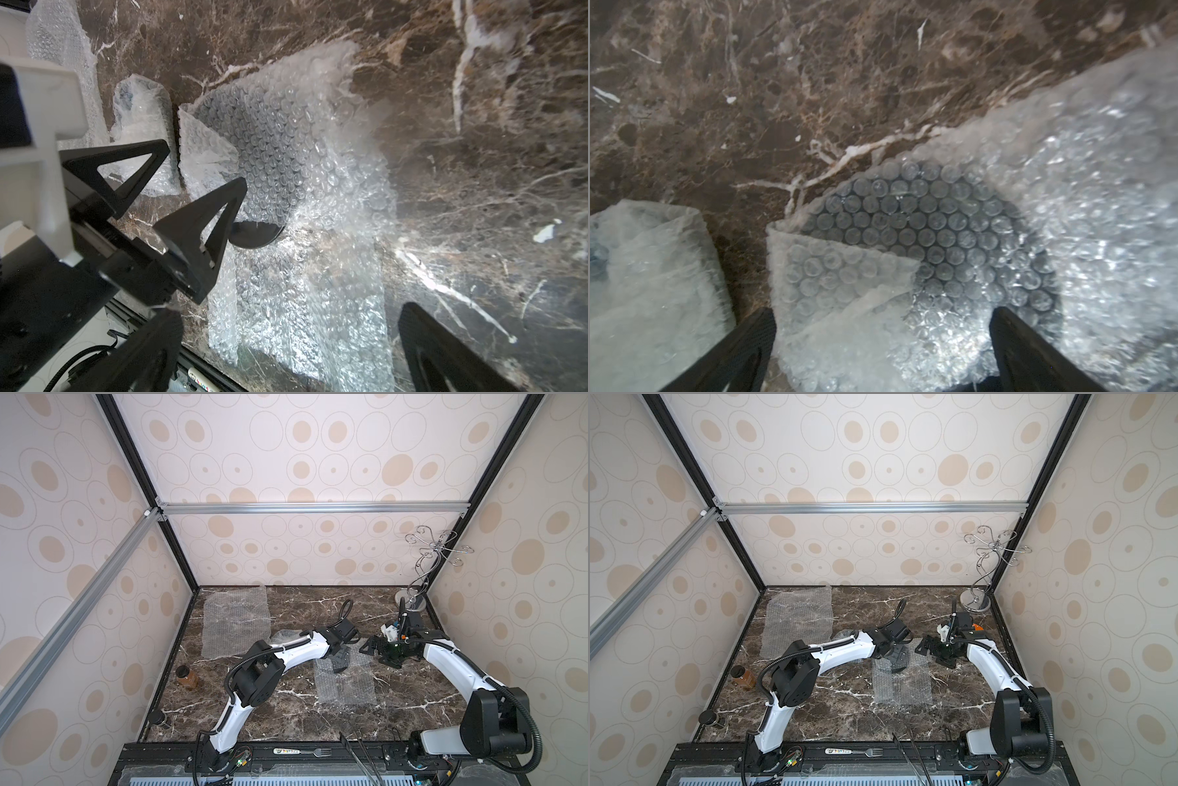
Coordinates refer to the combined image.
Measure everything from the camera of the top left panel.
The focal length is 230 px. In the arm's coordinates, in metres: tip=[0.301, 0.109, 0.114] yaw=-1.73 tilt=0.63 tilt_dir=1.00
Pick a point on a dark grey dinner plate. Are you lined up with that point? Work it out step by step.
Dark grey dinner plate: at (265, 154)
Where the gripper would land if it went straight down: (366, 228)
Error right in the image: about -0.091 m
Error up in the image: about 0.051 m
Image right, in the arm's axes = (cos(yaw), sin(yaw)) = (cos(-1.73), sin(-1.73)) = (-0.159, -0.987)
Image up, in the arm's axes = (-sin(yaw), cos(yaw)) = (0.987, -0.159)
Move = error right * image right + error up * image up = -0.091 * (-0.159, -0.987) + 0.051 * (0.987, -0.159) = (0.065, 0.082) m
New position = tip + move = (0.301, 0.109) + (0.065, 0.082) = (0.366, 0.191) m
Distance to move = sqrt(0.065^2 + 0.082^2) = 0.105 m
Lined up (within 0.02 m)? 0.105 >= 0.02, so no
